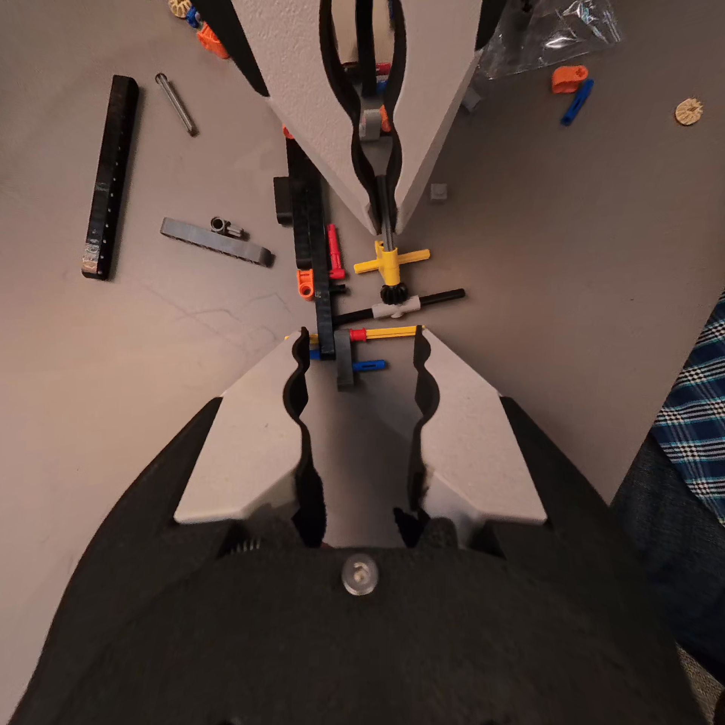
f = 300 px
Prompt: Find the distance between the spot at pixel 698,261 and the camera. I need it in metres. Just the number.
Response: 0.166

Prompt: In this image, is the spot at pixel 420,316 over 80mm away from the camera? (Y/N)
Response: Y

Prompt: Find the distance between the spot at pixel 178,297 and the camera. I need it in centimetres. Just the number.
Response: 15.8

